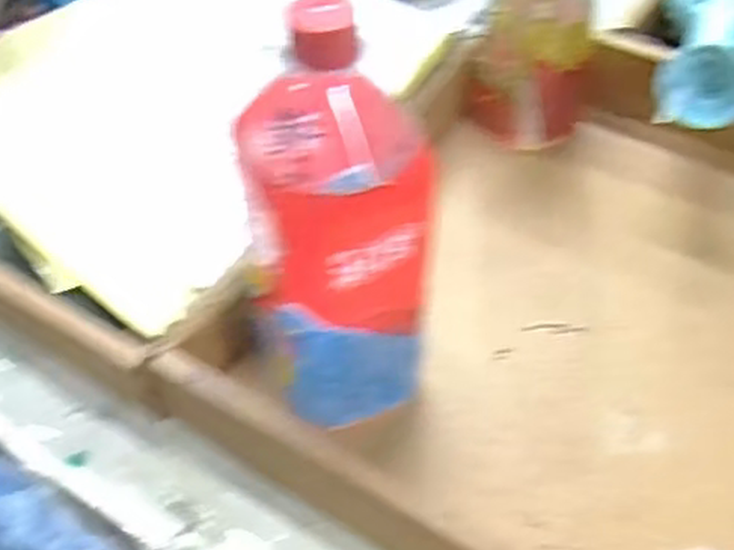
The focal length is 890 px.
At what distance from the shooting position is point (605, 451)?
1.487 feet

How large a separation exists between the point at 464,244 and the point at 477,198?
47 millimetres

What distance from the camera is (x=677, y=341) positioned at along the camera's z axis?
493mm

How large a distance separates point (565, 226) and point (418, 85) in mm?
130

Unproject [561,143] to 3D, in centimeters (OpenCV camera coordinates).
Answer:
(13.2, -8.9, 60.7)

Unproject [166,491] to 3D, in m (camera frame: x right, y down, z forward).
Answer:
(-0.101, 0.110, 0.444)

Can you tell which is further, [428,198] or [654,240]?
[654,240]

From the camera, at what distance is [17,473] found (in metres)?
0.434

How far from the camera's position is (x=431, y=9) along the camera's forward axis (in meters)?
0.623

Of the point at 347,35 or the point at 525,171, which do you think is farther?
the point at 525,171

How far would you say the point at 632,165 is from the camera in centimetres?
60.3

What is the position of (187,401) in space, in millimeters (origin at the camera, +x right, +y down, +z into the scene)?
(-87, 62, 429)

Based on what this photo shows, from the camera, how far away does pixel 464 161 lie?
607 millimetres

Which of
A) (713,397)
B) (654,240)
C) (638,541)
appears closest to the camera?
(638,541)

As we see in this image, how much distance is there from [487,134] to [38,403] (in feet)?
1.133

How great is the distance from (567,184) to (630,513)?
239 mm

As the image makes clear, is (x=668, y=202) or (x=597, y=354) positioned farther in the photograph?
(x=668, y=202)

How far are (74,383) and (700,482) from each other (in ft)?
1.093

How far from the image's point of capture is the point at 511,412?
1.538 feet

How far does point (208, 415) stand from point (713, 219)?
341mm

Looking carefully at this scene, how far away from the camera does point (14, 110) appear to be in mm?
535

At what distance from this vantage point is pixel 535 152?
61.1 centimetres

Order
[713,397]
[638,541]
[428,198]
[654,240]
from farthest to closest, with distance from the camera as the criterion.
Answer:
[654,240], [713,397], [638,541], [428,198]
